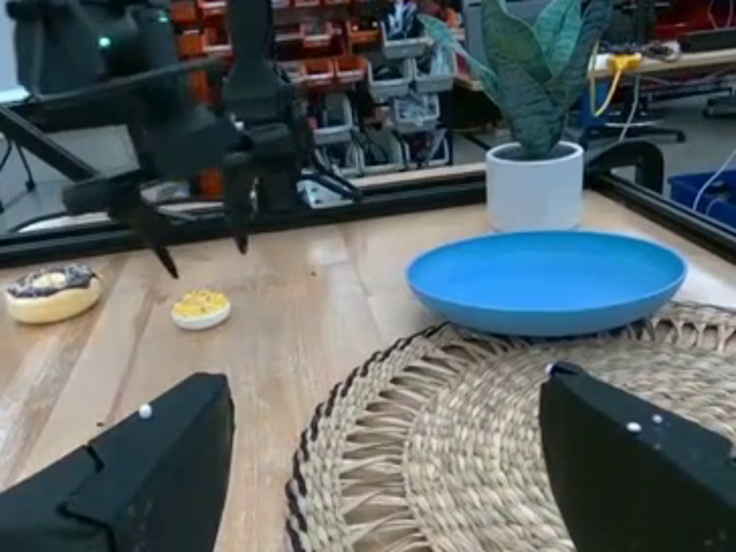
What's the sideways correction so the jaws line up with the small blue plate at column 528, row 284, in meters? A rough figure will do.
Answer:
0.15 to the right
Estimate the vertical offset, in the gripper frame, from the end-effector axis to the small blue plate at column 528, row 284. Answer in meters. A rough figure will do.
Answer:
0.13 down
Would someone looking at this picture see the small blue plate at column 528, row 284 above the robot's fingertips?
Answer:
Yep.
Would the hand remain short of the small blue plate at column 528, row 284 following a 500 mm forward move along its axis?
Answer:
Nope.
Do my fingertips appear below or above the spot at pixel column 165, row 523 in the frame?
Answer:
Above.
